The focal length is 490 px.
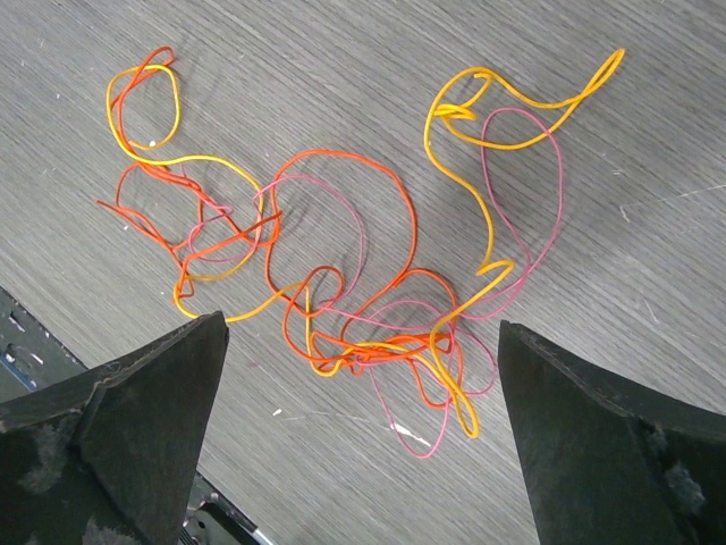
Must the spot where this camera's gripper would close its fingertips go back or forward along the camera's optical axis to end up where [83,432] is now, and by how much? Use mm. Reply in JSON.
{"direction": "back", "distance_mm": 72}

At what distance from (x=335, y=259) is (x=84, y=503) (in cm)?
20.6

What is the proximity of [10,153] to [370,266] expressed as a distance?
0.281 metres

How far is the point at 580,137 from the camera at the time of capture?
0.216m

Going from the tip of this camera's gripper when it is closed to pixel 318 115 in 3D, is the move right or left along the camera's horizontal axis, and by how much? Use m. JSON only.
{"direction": "left", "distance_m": 0.022}

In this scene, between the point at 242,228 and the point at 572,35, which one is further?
the point at 242,228

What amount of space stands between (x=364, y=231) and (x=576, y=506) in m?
0.189

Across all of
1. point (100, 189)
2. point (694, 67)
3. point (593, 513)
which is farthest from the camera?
point (100, 189)

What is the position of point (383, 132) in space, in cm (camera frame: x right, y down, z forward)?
(1.1, -7.1, 24.8)

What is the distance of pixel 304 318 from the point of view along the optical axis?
0.970 ft

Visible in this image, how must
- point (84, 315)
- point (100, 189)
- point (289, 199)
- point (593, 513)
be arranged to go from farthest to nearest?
point (84, 315), point (100, 189), point (289, 199), point (593, 513)

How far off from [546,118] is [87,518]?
8.60 inches

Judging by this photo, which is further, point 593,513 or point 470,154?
point 470,154

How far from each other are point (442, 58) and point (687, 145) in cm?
11.3

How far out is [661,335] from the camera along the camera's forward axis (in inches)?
8.83

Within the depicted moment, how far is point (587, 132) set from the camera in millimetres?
215

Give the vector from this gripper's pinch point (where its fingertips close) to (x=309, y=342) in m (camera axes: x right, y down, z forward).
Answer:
(-0.031, 0.024, 0.145)

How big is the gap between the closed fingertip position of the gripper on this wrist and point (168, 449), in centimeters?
6.2

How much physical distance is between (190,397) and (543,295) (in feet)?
0.582

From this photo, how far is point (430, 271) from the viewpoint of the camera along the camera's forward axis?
0.843 ft

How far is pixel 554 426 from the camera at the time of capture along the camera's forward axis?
10.6cm

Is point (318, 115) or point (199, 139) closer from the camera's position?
point (318, 115)

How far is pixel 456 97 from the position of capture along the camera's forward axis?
0.232 m

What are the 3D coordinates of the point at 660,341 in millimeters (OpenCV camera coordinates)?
(139, 32, 225)

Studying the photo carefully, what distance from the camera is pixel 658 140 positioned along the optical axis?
8.08 inches

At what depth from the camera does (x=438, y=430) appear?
0.281m

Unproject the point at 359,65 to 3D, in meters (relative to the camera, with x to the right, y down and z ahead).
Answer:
(-0.002, -0.103, 0.244)
